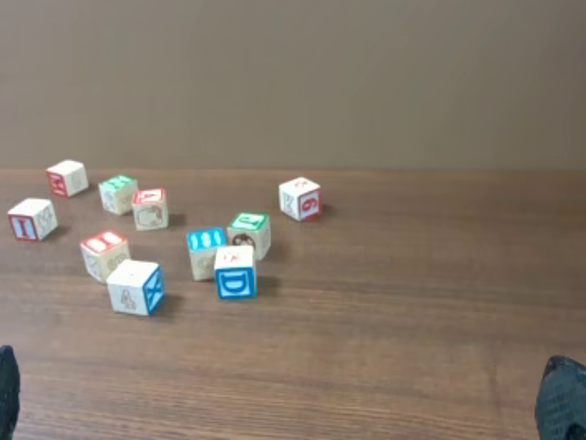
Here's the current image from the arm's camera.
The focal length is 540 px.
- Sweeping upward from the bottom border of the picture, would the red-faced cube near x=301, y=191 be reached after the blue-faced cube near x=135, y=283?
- Yes
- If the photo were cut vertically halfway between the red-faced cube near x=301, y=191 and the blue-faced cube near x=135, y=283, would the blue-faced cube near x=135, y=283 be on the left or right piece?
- Left
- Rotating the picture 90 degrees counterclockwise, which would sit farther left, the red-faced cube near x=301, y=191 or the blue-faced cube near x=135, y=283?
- The red-faced cube
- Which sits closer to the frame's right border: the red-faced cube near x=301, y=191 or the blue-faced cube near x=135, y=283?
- The red-faced cube
